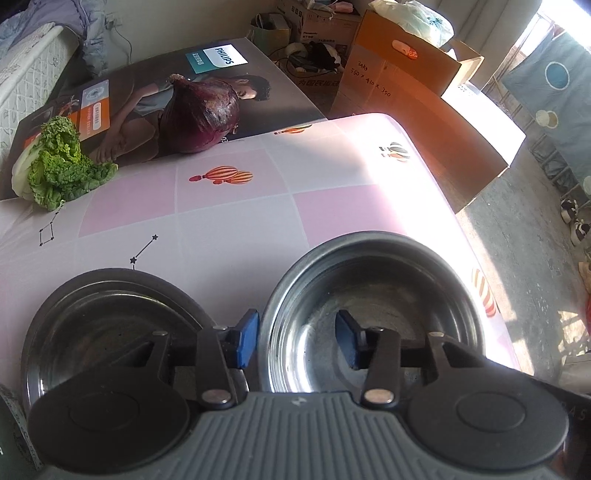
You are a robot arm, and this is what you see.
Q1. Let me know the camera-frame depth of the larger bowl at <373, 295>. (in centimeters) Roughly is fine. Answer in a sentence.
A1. The larger bowl at <373, 295> appears at a camera distance of 19 centimeters.

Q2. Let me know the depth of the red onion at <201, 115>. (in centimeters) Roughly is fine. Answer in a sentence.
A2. The red onion at <201, 115> appears at a camera distance of 26 centimeters.

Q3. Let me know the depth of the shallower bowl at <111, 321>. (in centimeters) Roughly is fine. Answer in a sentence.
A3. The shallower bowl at <111, 321> appears at a camera distance of 14 centimeters.

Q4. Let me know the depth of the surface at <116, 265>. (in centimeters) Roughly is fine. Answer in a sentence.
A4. The surface at <116, 265> appears at a camera distance of 19 centimeters.

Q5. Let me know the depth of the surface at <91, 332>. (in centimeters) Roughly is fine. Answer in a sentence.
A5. The surface at <91, 332> appears at a camera distance of 14 centimeters.

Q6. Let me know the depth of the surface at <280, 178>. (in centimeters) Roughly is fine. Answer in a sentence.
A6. The surface at <280, 178> appears at a camera distance of 25 centimeters.

